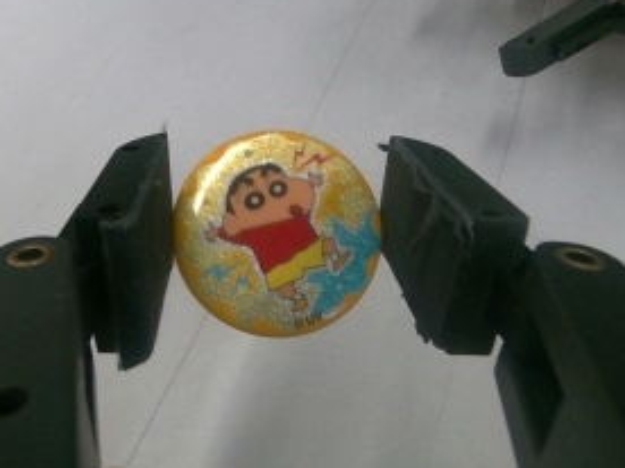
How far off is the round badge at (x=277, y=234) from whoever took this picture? Approximately 93 mm.
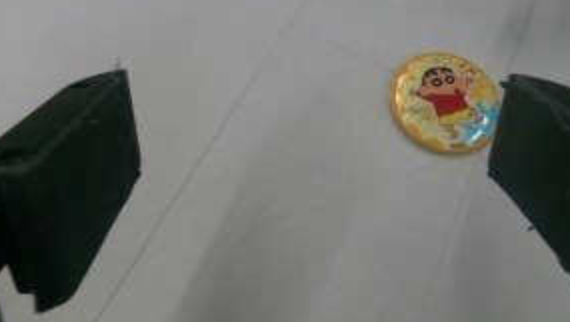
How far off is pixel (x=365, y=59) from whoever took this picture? Approximately 180 mm.
